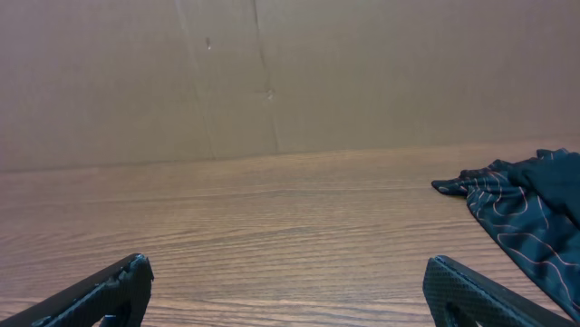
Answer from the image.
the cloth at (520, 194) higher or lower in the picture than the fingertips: higher
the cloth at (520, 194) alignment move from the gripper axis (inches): right 12, then down 5
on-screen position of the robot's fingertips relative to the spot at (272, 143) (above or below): below
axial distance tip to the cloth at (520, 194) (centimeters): 25
